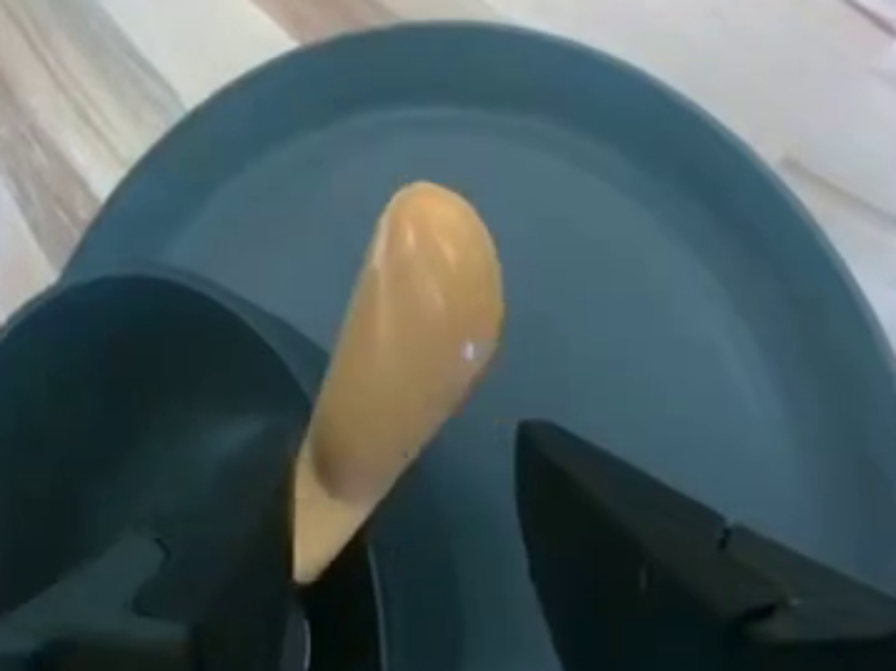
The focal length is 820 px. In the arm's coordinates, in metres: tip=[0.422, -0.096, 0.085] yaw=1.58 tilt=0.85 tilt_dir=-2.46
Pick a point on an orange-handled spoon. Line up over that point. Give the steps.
Orange-handled spoon: at (404, 331)
Spot straight below the gripper: (407, 451)
Error right in the image ≈ 0.018 m
Error up in the image ≈ 0.007 m
Image right, in the arm's axes = (cos(yaw), sin(yaw)) = (cos(1.58), sin(1.58)) = (-0.009, 1.000)
Image up, in the arm's axes = (-sin(yaw), cos(yaw)) = (-1.000, -0.009)
Move = error right · image right + error up · image up = 0.018 · (-0.009, 1.000) + 0.007 · (-1.000, -0.009) = (-0.007, 0.018) m
Target = tip + move = (0.422, -0.096) + (-0.007, 0.018) = (0.415, -0.078) m
Length of the move = √((-0.007)² + 0.018²) = 0.019 m
Lined up to begin with (within 0.02 m)? 0.019 < 0.02, so yes
